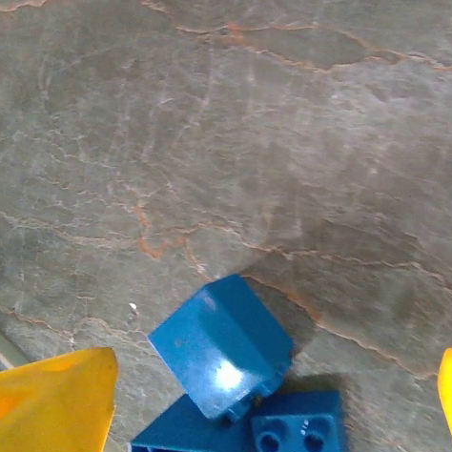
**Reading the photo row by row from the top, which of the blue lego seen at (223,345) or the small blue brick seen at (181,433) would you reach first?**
the blue lego

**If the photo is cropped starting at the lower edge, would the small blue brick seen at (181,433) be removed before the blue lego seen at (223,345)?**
yes

